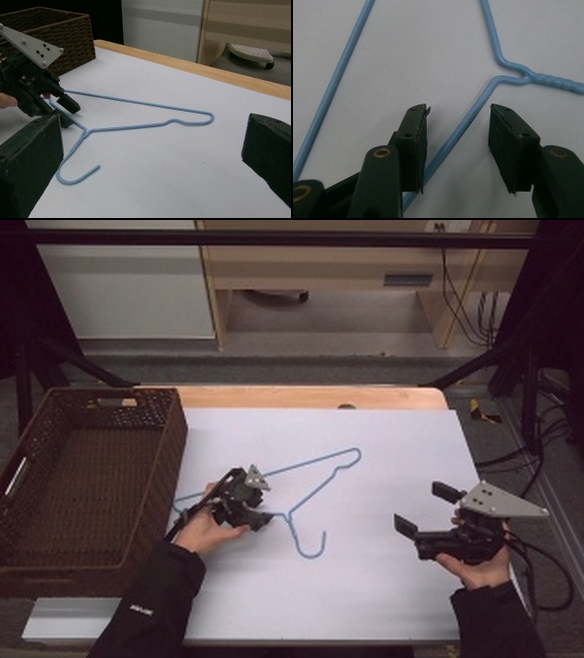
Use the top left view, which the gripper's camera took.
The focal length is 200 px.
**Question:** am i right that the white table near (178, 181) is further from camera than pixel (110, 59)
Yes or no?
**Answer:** No

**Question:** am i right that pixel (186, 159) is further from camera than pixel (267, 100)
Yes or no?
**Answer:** No

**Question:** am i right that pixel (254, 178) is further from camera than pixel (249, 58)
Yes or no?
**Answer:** No

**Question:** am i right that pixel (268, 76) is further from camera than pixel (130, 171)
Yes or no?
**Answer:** Yes

